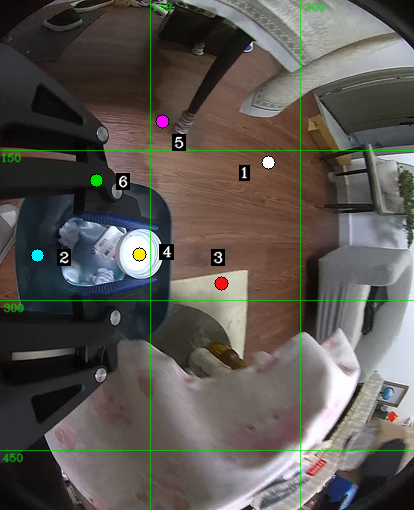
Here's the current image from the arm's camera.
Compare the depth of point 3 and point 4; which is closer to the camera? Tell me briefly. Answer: Between point 3 and point 4, the one closer to the camera is point 4.
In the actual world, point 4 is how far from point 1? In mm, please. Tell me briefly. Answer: The estimated distance from point 1 to point 4 is 856 mm.
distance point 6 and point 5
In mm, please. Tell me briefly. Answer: In the real scene, point 6 and point 5 are separated by 621 mm, point to point.
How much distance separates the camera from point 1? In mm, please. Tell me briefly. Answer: Point 1 is at a depth of 790 mm.
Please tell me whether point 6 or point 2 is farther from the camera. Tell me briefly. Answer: Seen from the camera, of point 6 and point 2 the further one is point 2.
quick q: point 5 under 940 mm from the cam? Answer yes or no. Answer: Yes.
